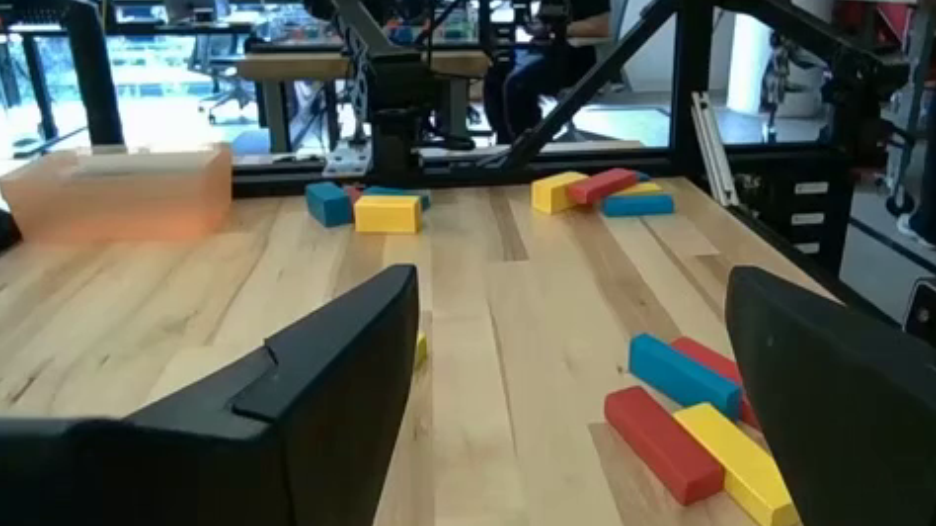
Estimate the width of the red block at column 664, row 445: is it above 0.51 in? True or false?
True

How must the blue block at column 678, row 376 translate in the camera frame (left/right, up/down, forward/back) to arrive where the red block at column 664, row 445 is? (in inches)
0.8 in left, 0.8 in down and 2.1 in back

